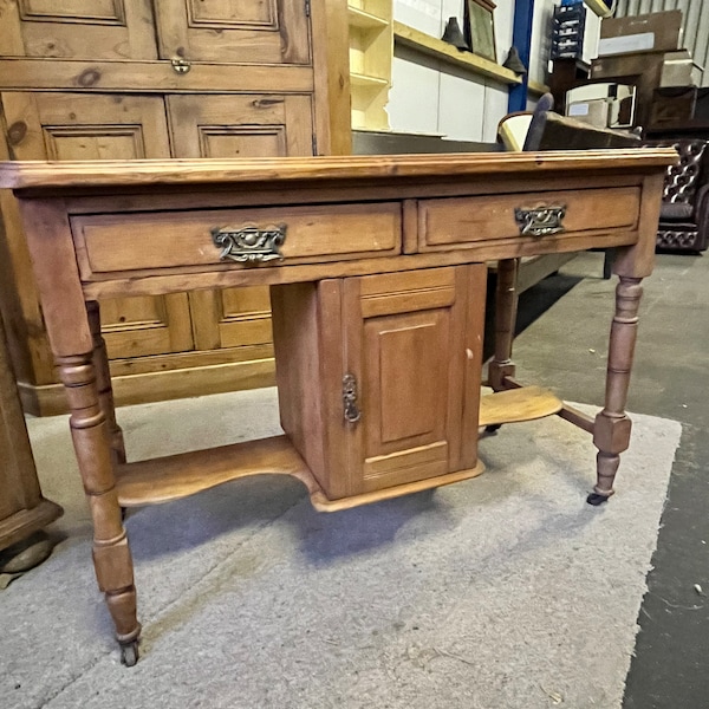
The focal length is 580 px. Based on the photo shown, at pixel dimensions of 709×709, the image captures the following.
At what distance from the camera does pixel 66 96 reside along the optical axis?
163 centimetres

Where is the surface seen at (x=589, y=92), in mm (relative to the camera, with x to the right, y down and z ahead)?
(2332, -2602, 5734)

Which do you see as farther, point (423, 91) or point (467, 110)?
point (467, 110)

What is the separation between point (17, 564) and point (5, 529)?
0.26 ft

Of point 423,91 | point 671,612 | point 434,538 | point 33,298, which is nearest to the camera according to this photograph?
point 671,612

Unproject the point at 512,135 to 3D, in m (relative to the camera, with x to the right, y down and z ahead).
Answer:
(0.65, -0.90, 2.36)

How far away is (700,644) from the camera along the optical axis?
97 cm

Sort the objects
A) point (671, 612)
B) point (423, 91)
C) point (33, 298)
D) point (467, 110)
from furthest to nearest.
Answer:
point (467, 110), point (423, 91), point (33, 298), point (671, 612)

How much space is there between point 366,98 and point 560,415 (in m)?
1.85

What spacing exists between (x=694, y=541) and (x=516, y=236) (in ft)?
2.50

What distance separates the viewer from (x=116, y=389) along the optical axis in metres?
1.93

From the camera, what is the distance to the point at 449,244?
100 cm

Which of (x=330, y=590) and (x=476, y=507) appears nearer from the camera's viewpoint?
(x=330, y=590)

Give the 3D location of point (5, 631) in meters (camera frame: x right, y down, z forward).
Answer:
(-0.61, 0.49, 1.01)

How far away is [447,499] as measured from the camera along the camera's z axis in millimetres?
1392

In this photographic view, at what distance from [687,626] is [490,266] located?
1.34 meters

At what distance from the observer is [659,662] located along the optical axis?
0.94 meters

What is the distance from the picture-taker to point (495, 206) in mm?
1020

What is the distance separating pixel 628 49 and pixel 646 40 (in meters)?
0.18

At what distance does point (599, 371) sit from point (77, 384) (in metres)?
1.94

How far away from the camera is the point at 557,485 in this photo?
144 centimetres

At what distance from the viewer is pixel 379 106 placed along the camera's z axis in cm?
267

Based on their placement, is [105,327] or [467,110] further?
[467,110]
